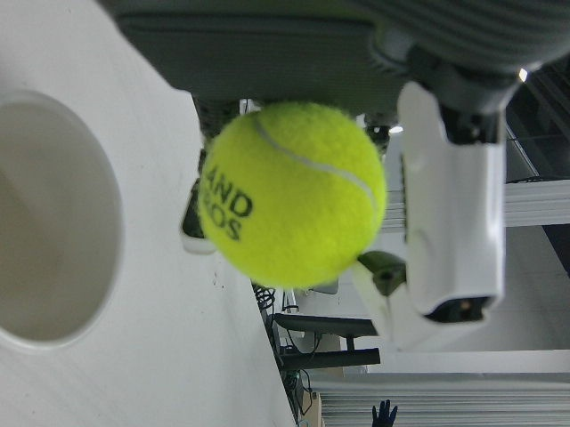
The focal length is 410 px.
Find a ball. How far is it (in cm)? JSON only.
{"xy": [294, 195], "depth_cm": 10.1}
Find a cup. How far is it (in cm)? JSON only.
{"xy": [54, 221], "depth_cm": 19.9}
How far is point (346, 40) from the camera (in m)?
0.08
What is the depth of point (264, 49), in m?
0.08
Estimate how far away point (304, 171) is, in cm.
10.1
